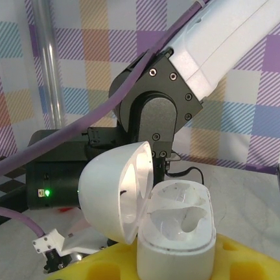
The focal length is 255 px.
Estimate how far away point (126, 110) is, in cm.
19.9
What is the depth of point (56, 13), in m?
0.751
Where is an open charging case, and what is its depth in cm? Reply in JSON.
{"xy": [177, 252], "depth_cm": 5.6}
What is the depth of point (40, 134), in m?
0.219
